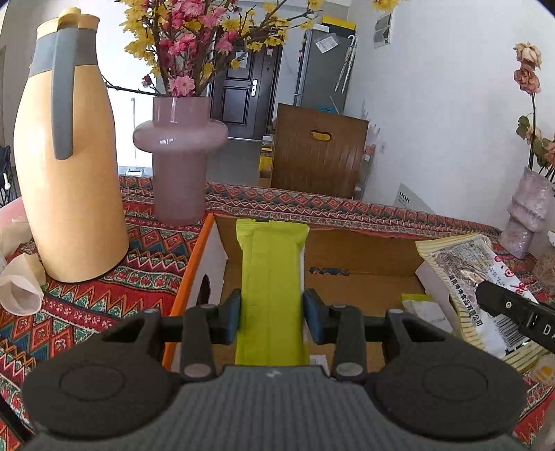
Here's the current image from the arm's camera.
depth from camera for the surface at column 306, row 59
Measure in millimeters. Use a full sentence.
=> The estimated depth of the surface at column 306, row 59 from the camera is 2391 millimeters.
depth from camera for the surface at column 451, row 118
Measure in millimeters. Use a full sentence.
=> The estimated depth of the surface at column 451, row 118 from the camera is 950 millimeters.
depth from camera for the surface at column 97, row 323
Measure in millimeters. Use a full sentence.
=> The estimated depth of the surface at column 97, row 323 from the camera is 208 millimeters.
